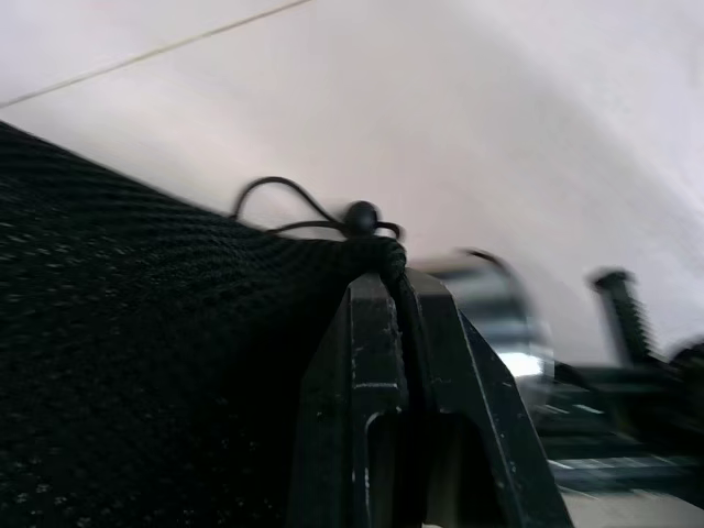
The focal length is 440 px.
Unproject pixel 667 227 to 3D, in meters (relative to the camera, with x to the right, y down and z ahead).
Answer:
(0.188, -0.023, 0.256)

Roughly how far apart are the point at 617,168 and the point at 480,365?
255 millimetres

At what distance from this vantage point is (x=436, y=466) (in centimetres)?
6.0

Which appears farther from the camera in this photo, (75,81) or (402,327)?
(75,81)

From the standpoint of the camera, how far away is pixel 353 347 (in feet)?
0.210

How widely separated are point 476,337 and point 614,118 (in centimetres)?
28.7

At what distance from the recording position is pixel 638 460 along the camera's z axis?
0.396ft

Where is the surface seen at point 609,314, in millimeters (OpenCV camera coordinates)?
(101, 19, 169)

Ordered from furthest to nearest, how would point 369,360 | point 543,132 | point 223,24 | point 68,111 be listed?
point 543,132
point 223,24
point 68,111
point 369,360

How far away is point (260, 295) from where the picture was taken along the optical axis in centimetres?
11.3

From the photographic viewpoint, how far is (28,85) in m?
0.146

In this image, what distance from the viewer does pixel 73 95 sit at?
0.151m

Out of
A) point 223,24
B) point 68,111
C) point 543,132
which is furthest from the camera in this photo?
point 543,132

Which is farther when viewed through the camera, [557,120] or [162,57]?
[557,120]

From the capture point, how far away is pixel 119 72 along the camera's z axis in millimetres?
165

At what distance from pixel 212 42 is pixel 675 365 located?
0.218m

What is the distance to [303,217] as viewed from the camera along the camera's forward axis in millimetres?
164

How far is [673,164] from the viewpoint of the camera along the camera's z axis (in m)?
0.286

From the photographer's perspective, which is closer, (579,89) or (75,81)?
(75,81)

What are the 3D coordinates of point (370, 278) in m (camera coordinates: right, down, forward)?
(0.003, 0.003, 0.083)

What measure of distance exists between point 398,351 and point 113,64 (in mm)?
168

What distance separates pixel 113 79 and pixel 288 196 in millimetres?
79
